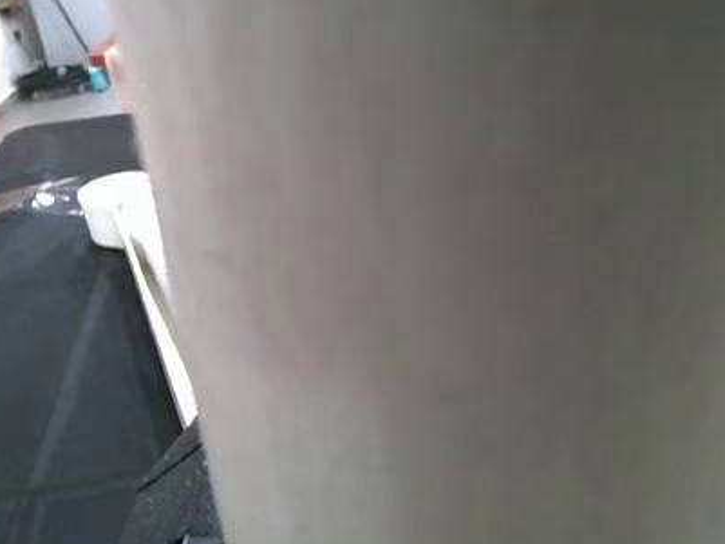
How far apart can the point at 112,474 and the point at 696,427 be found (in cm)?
31.4

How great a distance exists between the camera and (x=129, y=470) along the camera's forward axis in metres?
0.326

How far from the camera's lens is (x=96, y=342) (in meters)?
0.412

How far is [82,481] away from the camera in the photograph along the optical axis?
0.323m

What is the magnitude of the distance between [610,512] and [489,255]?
0.070 feet

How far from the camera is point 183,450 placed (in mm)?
86

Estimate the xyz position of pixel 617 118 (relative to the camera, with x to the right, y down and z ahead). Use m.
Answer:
(0.015, -0.009, 0.043)

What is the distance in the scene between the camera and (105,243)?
497 mm

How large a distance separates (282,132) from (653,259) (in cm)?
2.5

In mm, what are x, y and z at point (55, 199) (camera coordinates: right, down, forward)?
(-238, -56, 577)

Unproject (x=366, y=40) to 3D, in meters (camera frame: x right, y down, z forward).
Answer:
(0.000, -0.014, 0.044)

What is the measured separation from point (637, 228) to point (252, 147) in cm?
2.5

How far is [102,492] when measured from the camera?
316 mm

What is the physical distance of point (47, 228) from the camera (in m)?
0.536

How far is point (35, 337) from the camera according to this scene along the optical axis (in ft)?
1.380

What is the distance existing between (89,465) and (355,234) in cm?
31.9

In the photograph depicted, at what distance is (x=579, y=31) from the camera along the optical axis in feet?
0.137

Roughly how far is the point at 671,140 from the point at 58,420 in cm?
36.3
